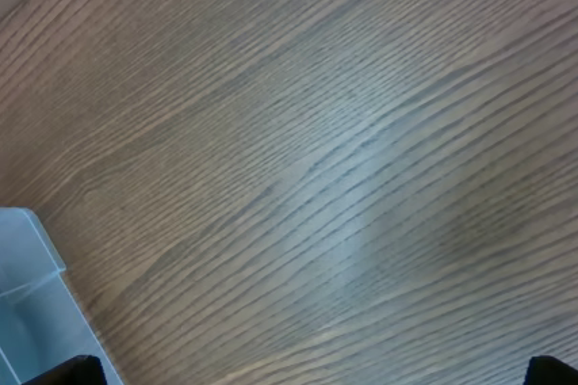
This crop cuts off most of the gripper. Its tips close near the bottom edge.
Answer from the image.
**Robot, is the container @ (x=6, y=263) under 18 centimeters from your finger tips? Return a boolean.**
False

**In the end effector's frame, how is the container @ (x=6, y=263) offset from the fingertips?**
28.6 centimeters to the left, 13.6 centimeters down, 28.2 centimeters forward

